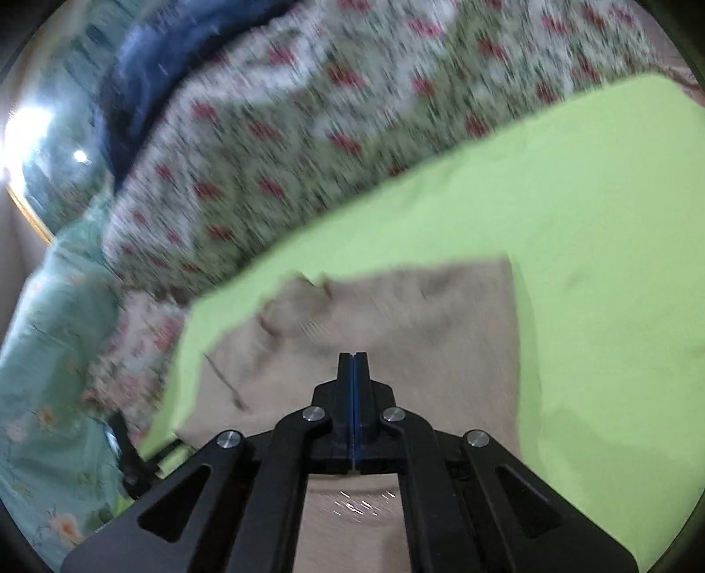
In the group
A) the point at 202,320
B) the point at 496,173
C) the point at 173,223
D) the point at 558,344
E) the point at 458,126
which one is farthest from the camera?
the point at 202,320

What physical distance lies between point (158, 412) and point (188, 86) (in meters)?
0.705

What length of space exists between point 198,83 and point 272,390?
47.9cm

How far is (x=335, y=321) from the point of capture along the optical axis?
0.304m

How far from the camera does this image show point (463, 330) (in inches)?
8.57

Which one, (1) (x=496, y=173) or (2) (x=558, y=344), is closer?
(2) (x=558, y=344)

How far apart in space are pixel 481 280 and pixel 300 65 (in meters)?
0.363

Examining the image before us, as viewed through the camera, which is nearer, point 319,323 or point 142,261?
point 319,323

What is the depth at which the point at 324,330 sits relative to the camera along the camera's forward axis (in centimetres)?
30.1

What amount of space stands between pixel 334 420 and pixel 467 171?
35.3 cm

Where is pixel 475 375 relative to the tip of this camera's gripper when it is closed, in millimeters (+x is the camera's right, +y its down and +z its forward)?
(96, 28, 57)

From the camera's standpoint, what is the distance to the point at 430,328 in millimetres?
239

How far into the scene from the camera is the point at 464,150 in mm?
339

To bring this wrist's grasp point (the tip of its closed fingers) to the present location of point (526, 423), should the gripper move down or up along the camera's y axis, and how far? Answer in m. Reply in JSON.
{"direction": "down", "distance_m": 0.053}

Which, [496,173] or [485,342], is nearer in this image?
[485,342]

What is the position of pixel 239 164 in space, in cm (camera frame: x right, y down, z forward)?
(-17.6, -20.3, 37.6)

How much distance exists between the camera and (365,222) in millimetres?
382

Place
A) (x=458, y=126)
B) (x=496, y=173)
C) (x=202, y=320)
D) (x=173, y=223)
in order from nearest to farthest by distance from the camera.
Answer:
(x=496, y=173) < (x=458, y=126) < (x=173, y=223) < (x=202, y=320)

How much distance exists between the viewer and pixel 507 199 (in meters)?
0.254

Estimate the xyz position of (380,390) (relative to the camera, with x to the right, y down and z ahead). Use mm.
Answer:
(12, 37, 96)

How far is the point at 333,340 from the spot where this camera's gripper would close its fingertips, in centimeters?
16.3

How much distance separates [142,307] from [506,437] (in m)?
0.791

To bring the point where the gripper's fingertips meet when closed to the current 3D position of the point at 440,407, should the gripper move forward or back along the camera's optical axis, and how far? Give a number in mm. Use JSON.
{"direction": "forward", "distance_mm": 64}

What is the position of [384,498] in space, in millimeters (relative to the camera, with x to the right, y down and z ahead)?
(28, 162, 168)

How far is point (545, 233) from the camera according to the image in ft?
0.673

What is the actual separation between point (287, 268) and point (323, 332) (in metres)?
0.177

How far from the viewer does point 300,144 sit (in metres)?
0.356
